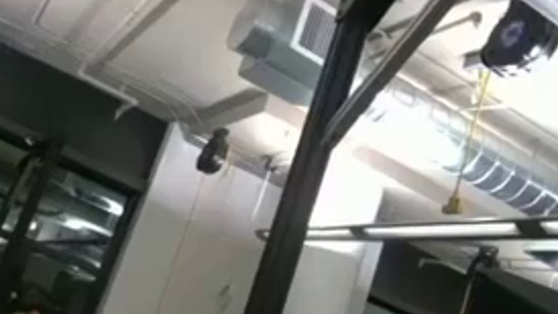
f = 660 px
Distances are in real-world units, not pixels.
Q1. How far is pixel x=294, y=76 to pixel x=363, y=37? Round it. Tell me briefly.
A1. 2.7 m or so.

Q2. I need the actual distance from pixel x=70, y=262 to pixel x=127, y=72, not the on-screen one. Round it. Tell me briefly.
A2. About 1.7 m apart.

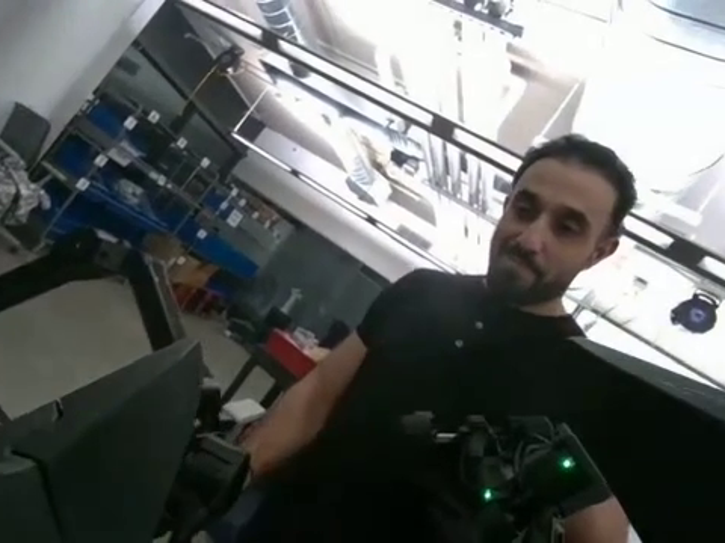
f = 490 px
Q3. How far is pixel x=26, y=100 to pixel x=683, y=184? Round it. Tell me briefly.
A3. 5.2 m or so.

Q4. I need the actual distance from pixel x=189, y=210 to pixel x=135, y=451, not the on-screen one. Round it. Tell me briefly.
A4. About 5.9 m apart.

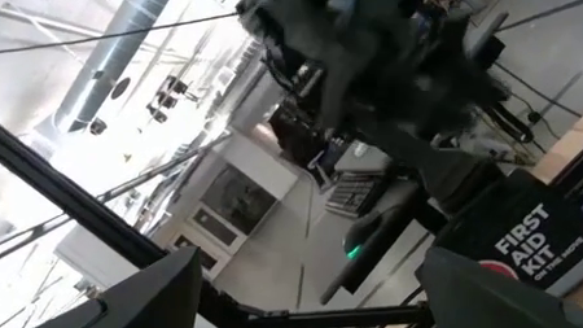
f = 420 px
Q5. How far is pixel x=137, y=320 to pixel x=249, y=104? Round it. Tell me briefly.
A5. 4.9 m or so.

Q6. I need the actual distance from pixel x=134, y=9 to pixel x=31, y=201, not the on-screen one. Round it. Tell me briefly.
A6. About 1.9 m apart.

